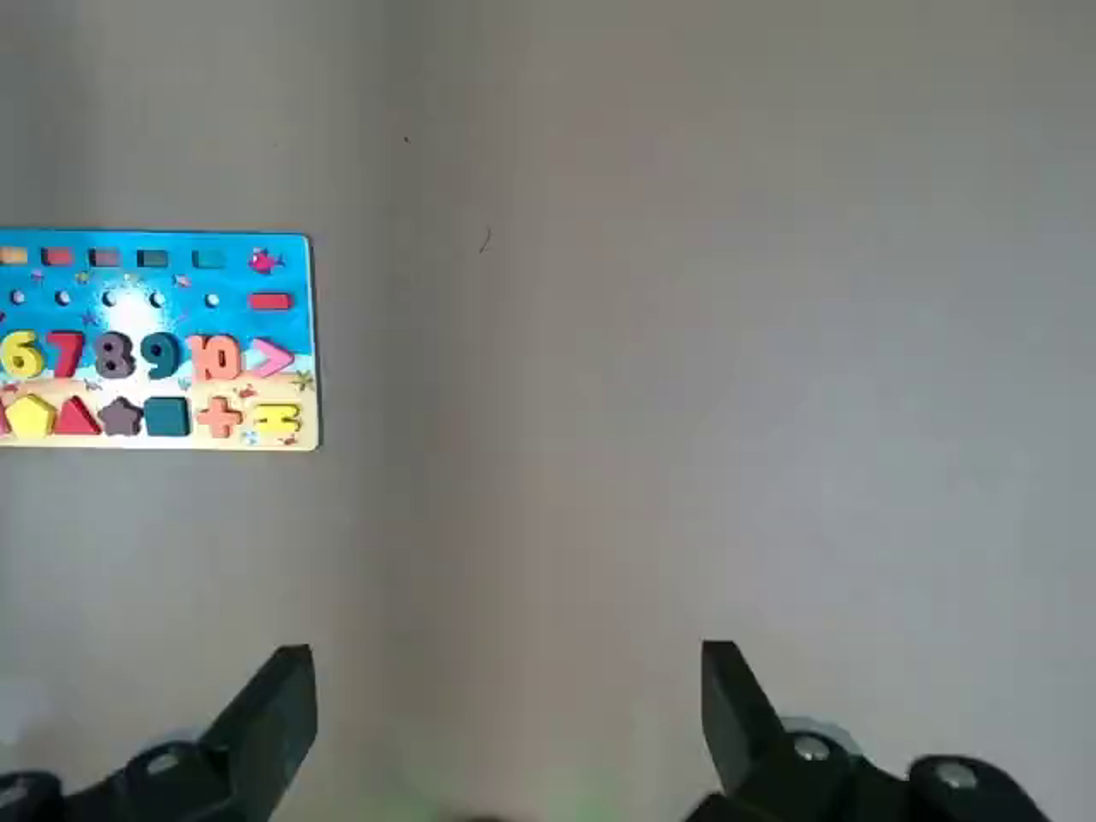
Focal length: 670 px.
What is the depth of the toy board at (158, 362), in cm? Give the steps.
Real span ~ 17.8 cm
Edge pixels: (157, 447), (161, 231)
Span in the image = sqrt((161 - 157)**2 + (447 - 231)**2) = 216 px
Distance from the camera = focal length * real span / span in the image = 670 * 17.8 / 216 = 55.2 cm
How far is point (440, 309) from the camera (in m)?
0.541
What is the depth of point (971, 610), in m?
0.590
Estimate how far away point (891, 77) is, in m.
0.499
